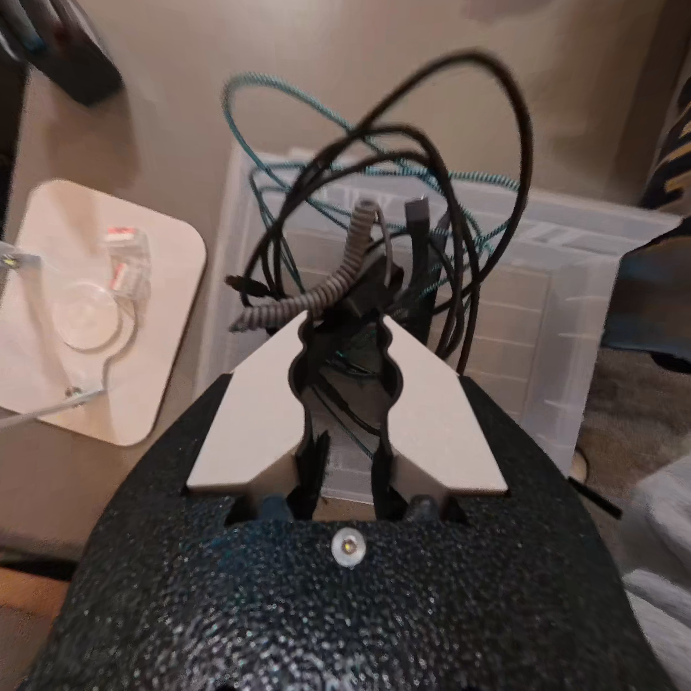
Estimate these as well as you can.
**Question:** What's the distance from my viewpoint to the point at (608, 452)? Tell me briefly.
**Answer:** 101.9 centimeters, roughly.

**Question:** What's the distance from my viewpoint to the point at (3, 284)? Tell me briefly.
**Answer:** 27.7 centimeters, roughly.

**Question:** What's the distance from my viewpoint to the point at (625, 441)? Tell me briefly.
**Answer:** 101.8 centimeters, roughly.

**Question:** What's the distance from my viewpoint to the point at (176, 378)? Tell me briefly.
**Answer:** 28.5 centimeters, roughly.

